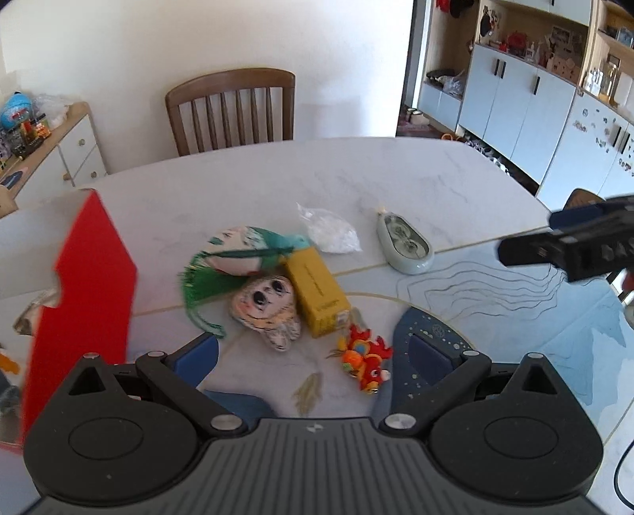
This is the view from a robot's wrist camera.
Filling the blank in 'the pale green correction tape is to the ___ of the green-tasselled pouch', which word makes it false, left or right?
Answer:
Left
If the robot grabbed the red-orange toy when it meant to grab the green-tasselled pouch, did it err to the left or right?
Answer:
Right
Sliding a ruler held flat across the picture from its top edge downward, which of the red-orange toy or the pale green correction tape does the ruler reach first?
Answer:
The pale green correction tape
